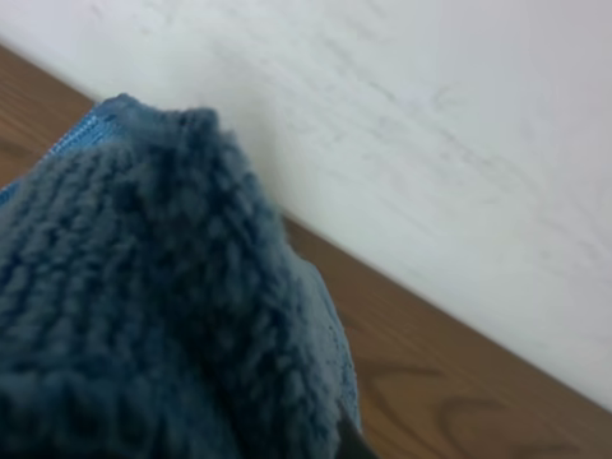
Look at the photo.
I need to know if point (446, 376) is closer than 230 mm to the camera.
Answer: no
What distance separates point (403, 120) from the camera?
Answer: approx. 322 mm
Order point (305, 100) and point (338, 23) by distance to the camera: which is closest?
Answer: point (338, 23)
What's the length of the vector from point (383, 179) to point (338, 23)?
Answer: approx. 136 mm
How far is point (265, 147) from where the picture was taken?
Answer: approx. 362 mm
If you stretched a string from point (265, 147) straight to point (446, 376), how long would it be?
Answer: approx. 286 mm
